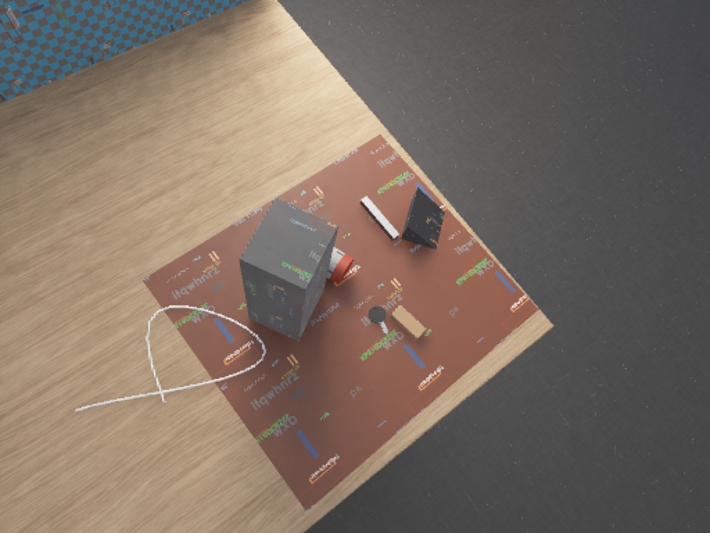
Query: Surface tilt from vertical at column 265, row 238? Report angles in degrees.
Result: about 90 deg
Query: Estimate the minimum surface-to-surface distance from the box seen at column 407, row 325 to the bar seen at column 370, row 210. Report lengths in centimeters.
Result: about 11 cm
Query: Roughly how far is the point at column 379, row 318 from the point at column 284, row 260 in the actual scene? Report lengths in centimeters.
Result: about 28 cm
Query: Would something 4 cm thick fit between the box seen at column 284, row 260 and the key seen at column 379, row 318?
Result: yep
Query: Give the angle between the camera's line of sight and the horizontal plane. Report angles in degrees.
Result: about 67 deg
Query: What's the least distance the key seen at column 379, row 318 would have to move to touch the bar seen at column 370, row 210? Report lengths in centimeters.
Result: about 12 cm
